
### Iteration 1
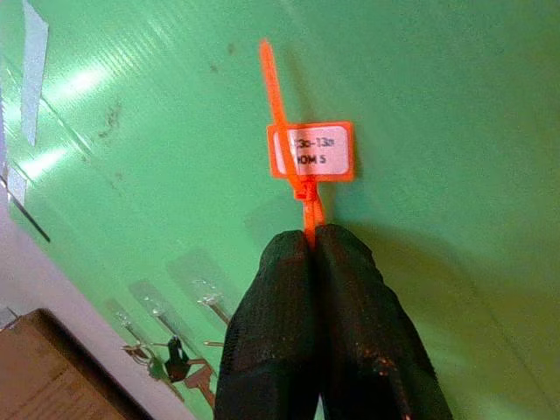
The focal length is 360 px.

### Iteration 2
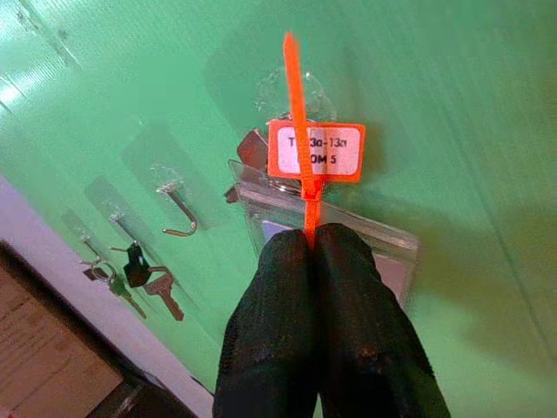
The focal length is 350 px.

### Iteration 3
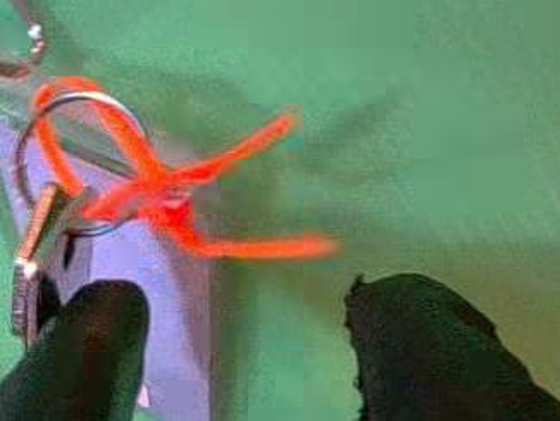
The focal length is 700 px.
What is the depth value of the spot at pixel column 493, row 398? Approx. 7.8 centimeters.
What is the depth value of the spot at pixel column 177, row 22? Approx. 10.6 centimeters.
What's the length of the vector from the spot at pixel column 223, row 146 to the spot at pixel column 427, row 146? Approx. 3.3 centimeters.
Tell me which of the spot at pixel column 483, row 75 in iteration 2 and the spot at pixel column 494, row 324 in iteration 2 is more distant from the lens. The spot at pixel column 494, row 324 in iteration 2.
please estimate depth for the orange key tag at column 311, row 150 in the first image Approx. 9.1 centimeters.
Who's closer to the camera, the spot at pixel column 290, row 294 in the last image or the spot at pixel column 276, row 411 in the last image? The spot at pixel column 290, row 294 in the last image.
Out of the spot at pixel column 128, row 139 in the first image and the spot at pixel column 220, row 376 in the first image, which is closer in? The spot at pixel column 220, row 376 in the first image.
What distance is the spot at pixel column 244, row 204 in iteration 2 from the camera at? Approx. 13.3 centimeters.
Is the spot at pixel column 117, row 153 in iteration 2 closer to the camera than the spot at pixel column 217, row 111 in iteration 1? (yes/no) No.
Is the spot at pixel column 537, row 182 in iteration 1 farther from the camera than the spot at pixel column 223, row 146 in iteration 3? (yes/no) No.
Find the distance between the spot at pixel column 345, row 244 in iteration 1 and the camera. Approx. 8.9 centimeters.
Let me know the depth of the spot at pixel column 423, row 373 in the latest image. Approx. 8.6 centimeters.
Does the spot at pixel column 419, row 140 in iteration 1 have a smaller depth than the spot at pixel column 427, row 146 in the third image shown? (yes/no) Yes.
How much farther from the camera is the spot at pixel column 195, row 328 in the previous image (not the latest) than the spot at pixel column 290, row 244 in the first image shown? 19.9 centimeters.
